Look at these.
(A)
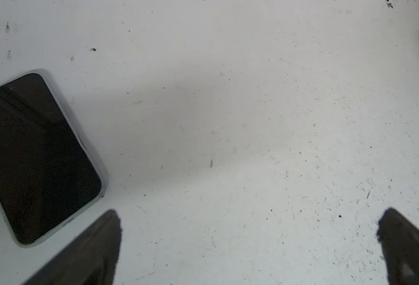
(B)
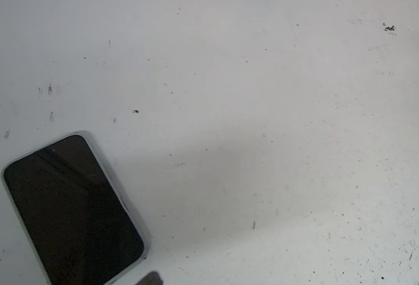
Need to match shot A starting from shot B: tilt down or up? Down
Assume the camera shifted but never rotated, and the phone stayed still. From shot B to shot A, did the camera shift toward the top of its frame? No
